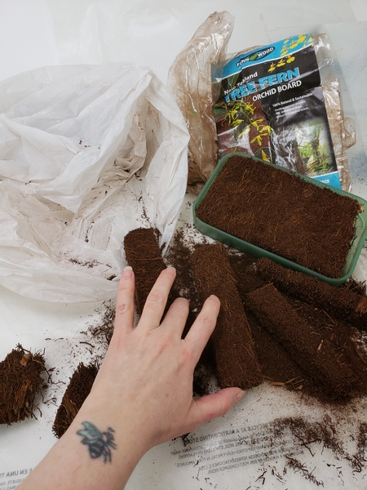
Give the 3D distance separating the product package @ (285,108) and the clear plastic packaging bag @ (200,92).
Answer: 0.109 m
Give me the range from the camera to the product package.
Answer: 0.576 m
